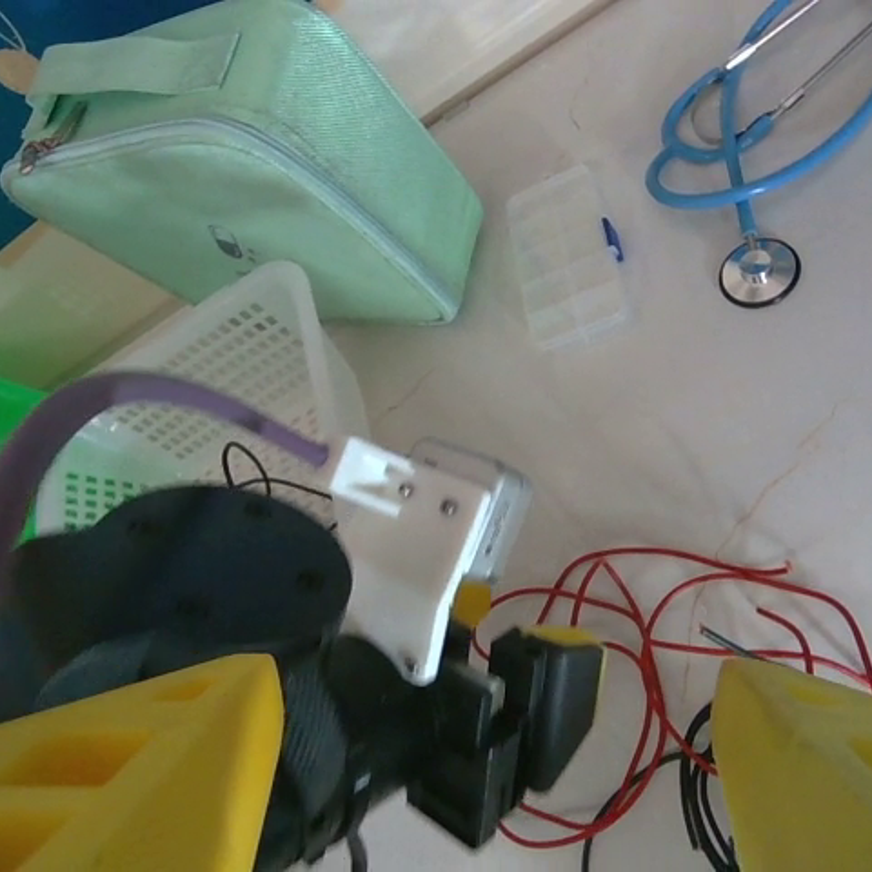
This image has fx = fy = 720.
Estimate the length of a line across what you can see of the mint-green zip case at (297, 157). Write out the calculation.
Actual size ≈ 26.5 cm
Endpoints: (28, 124), (461, 177)
Size in pixels = √((461 − 28)² + (177 − 124)²) = 436 px
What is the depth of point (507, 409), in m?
0.477
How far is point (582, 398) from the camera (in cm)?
45.2
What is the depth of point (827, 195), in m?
0.419
